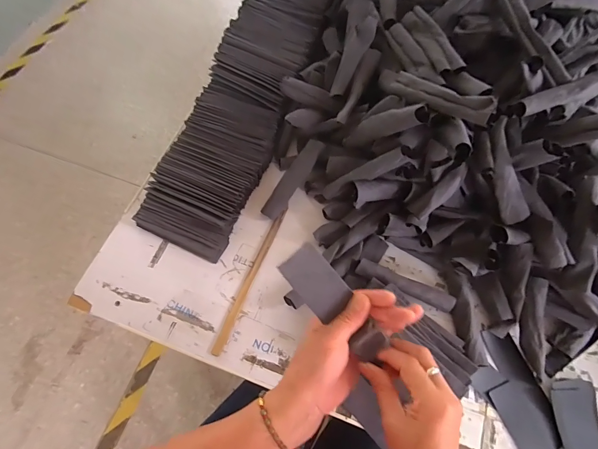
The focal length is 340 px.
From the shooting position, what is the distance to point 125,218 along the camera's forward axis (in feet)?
1.849

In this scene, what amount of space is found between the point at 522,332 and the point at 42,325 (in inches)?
57.73

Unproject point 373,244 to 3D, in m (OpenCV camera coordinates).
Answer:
(0.121, 0.035, 0.565)

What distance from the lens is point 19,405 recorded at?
3.565 feet

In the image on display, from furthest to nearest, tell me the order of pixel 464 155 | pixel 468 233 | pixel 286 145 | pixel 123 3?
pixel 123 3 > pixel 286 145 > pixel 468 233 > pixel 464 155

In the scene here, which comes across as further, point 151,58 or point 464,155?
point 151,58

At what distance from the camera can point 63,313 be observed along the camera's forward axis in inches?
44.79

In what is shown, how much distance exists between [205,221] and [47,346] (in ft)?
3.482

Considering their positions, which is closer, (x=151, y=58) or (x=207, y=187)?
(x=207, y=187)

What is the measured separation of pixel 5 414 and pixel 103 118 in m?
1.491

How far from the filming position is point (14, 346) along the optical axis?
1.167 m

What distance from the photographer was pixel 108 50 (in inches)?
74.75

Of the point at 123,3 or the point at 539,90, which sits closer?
the point at 539,90

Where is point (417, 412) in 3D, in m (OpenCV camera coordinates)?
(0.102, 0.163, 0.292)

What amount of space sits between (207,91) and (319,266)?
452 millimetres

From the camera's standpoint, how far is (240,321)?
1.650 ft

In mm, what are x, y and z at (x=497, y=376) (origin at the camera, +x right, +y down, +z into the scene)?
(285, 221, 498)

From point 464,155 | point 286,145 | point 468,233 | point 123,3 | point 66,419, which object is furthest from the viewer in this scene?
point 123,3

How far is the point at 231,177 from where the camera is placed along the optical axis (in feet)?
1.836

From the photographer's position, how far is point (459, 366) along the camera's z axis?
45.2 cm

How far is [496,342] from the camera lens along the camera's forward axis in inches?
20.47

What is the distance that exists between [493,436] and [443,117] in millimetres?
431

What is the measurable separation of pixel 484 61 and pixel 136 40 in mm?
1897
